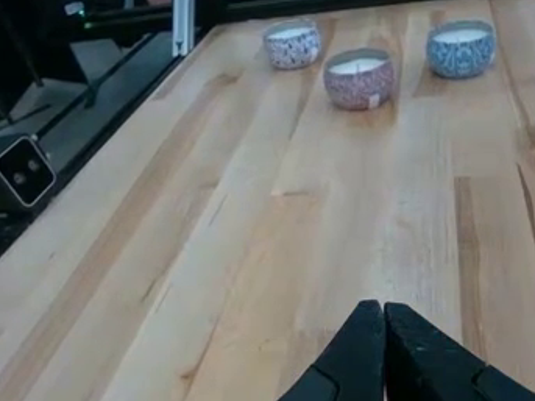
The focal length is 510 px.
How broad is the candle holder @ (292, 39)? (in inches) A rough figure will do.

2 inches.

Find which of the white candle @ (362, 64) and the candle holder @ (292, 39) lies farther from the camera.

The candle holder.

